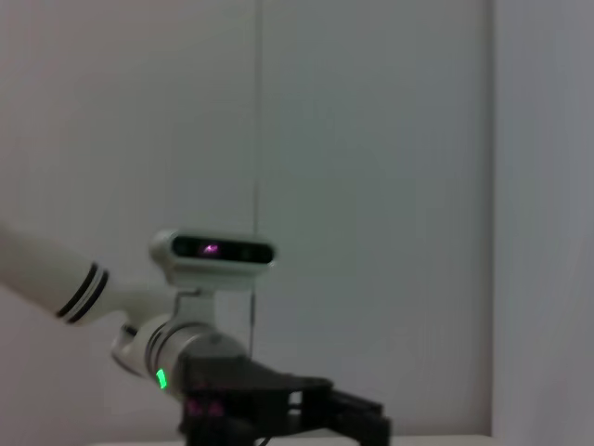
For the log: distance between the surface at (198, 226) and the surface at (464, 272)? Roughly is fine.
406 millimetres

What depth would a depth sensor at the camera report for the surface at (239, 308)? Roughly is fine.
805 millimetres

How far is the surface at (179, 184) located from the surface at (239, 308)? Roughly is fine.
195 millimetres

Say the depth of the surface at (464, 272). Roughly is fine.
859 millimetres

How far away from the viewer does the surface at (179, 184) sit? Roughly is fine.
777 millimetres

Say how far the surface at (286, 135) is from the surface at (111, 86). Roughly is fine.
242 millimetres

